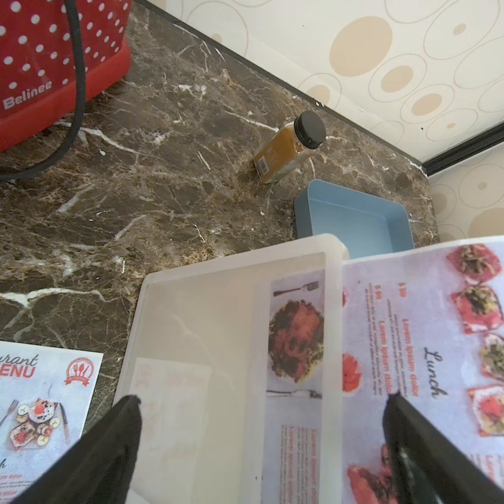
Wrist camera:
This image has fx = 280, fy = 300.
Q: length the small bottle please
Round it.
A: ~11 centimetres
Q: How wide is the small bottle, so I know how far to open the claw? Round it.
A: ~5 centimetres
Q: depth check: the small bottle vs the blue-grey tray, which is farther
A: The blue-grey tray
